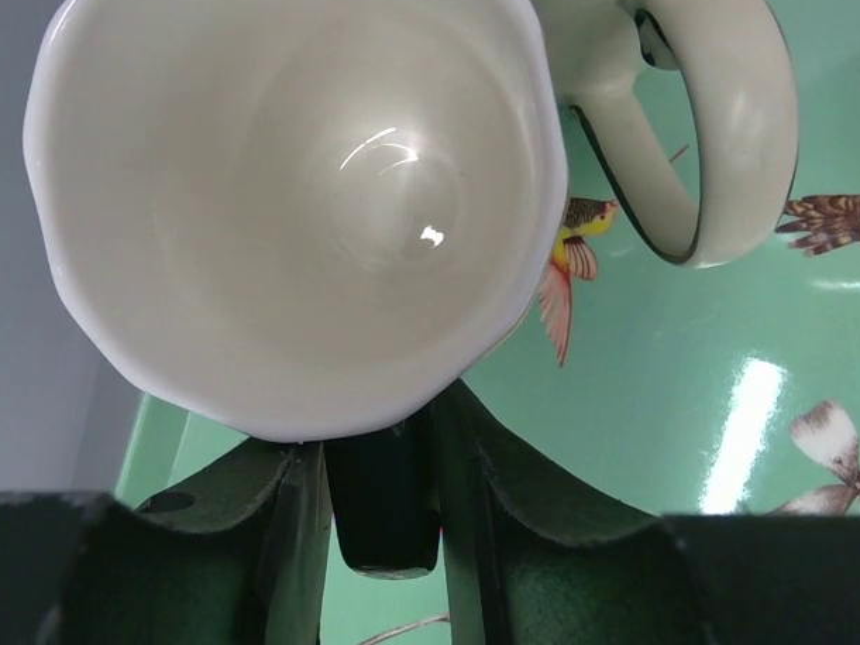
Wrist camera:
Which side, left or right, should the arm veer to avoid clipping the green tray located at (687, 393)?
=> left
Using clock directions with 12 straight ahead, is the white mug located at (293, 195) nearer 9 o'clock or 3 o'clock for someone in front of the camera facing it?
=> 3 o'clock
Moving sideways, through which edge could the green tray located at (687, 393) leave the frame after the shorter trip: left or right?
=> right
